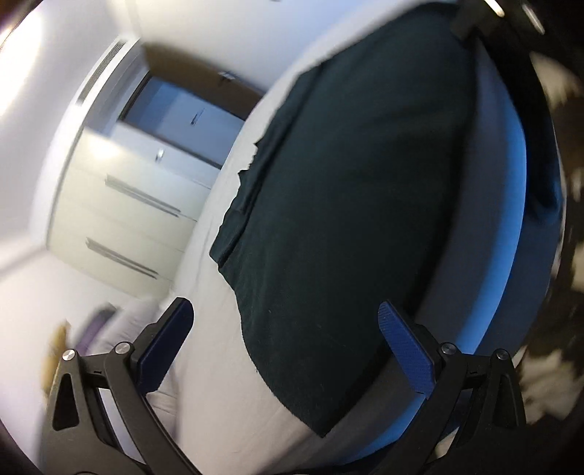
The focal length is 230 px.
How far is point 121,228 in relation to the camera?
6.987ft

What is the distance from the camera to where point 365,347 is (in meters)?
0.140

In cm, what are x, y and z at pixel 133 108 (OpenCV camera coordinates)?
(-235.0, -197.5, 246.6)

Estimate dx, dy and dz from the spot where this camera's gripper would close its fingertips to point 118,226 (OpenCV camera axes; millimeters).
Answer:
(-1956, -156, 1979)

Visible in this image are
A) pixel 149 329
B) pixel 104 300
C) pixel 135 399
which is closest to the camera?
pixel 135 399

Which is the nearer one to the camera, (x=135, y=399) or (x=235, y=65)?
(x=135, y=399)

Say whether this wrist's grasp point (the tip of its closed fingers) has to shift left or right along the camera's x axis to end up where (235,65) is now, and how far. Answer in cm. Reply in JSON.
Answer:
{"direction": "left", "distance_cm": 53.1}

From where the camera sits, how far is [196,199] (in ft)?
8.232

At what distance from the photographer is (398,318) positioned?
0.306 ft

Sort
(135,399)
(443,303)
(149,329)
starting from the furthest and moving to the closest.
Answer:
(443,303) → (149,329) → (135,399)

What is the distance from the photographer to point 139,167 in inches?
84.37

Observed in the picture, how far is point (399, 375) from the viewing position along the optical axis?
115 mm

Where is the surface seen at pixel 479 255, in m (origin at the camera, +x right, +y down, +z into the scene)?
(0.119, 0.012, 0.101)

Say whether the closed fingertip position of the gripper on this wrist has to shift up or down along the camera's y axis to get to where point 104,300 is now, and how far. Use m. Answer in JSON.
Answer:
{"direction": "down", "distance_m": 0.637}

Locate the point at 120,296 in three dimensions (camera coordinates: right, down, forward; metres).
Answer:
(-1.887, 0.681, 2.007)

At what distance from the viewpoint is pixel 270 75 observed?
187.8cm

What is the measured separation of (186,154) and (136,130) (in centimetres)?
85.1

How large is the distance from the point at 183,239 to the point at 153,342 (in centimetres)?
268.3

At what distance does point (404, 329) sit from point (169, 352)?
4.08 inches

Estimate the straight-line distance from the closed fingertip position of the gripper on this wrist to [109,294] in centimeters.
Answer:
271.8

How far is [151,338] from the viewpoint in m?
0.071

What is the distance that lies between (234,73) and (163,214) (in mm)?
1817

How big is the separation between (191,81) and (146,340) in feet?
10.387

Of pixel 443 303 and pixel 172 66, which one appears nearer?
pixel 443 303

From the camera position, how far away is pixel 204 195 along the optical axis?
8.351ft

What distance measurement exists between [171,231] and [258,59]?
2.097 metres
